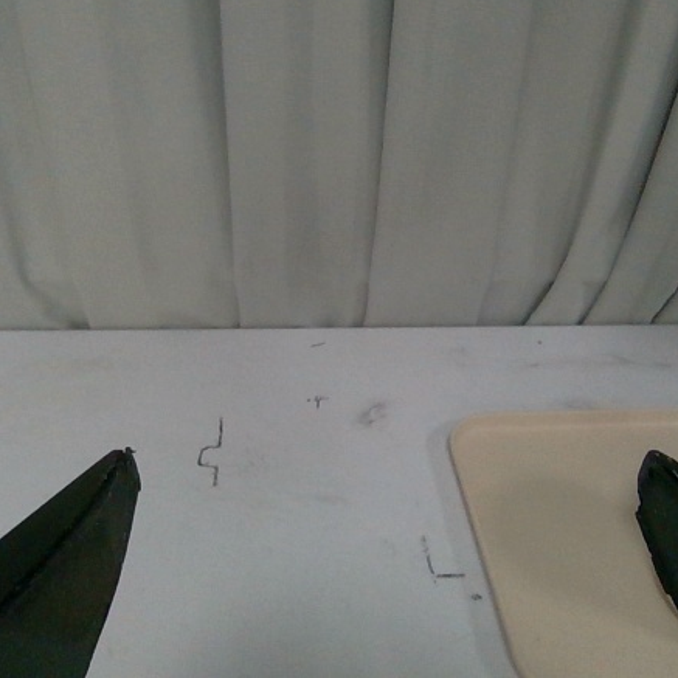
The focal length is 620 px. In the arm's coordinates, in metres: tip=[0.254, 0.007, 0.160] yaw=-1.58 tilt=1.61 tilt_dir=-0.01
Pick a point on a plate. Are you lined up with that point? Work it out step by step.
Plate: at (553, 523)
Going straight down, the gripper lands: below the image
Gap right in the image ≈ 0.148 m
Gap up in the image ≈ 0.209 m
Image right, in the arm's axes = (cos(yaw), sin(yaw)) = (cos(-1.58), sin(-1.58)) = (-0.009, -1.000)
Image up, in the arm's axes = (-sin(yaw), cos(yaw)) = (1.000, -0.009)
Move = gap right × image right + gap up × image up = 0.148 × (-0.009, -1.000) + 0.209 × (1.000, -0.009) = (0.208, -0.150) m
Target = tip + move = (0.254, 0.007) + (0.208, -0.150) = (0.462, -0.143) m
Length of the move = √(0.208² + (-0.150)²) = 0.256 m
Lined up (within 0.02 m)? 0.256 ≥ 0.02, so no
